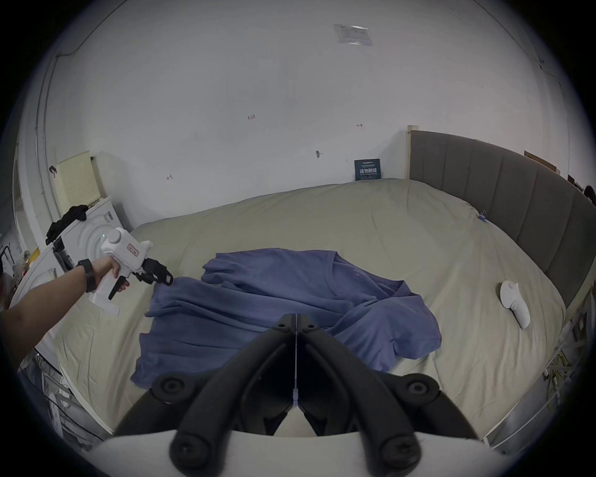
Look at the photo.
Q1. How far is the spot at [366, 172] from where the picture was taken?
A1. The spot at [366, 172] sits about 1004 millimetres away.

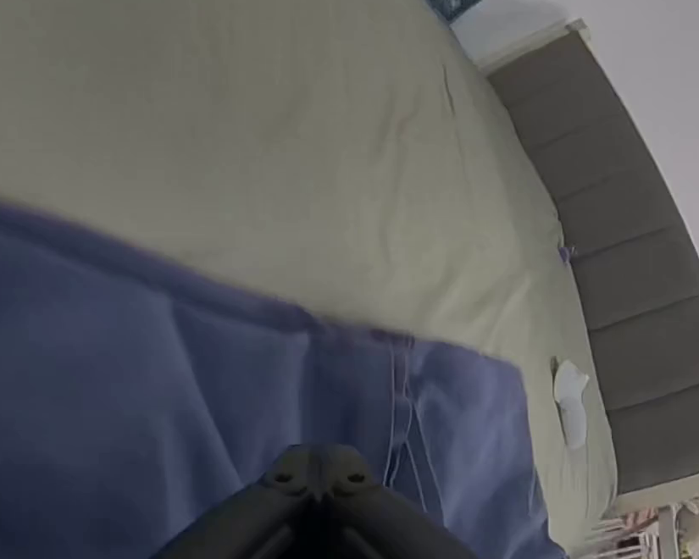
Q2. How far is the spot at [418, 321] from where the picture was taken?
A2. The spot at [418, 321] sits about 334 millimetres away.

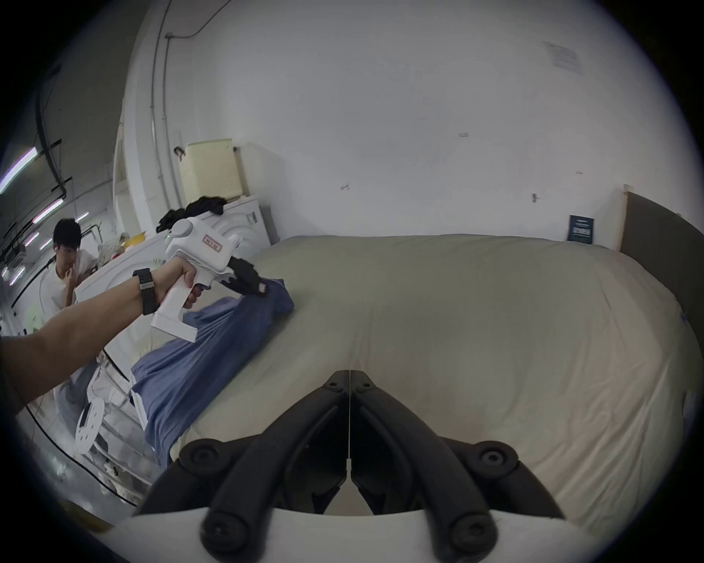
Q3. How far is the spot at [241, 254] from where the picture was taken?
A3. The spot at [241, 254] sits about 1149 millimetres away.

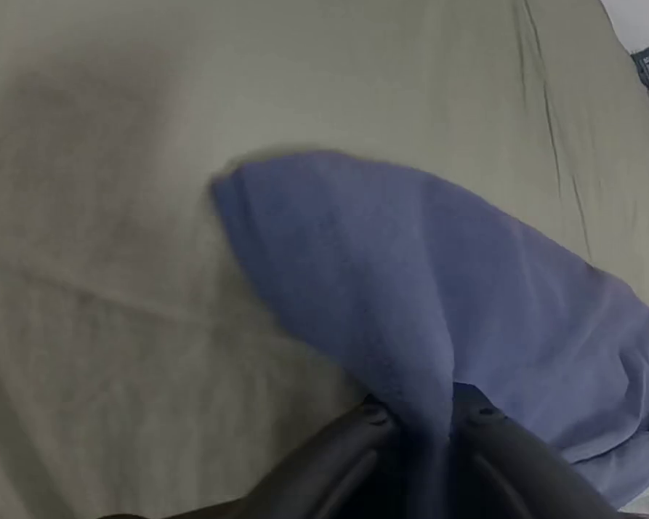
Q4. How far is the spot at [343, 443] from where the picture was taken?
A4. The spot at [343, 443] sits about 87 millimetres away.

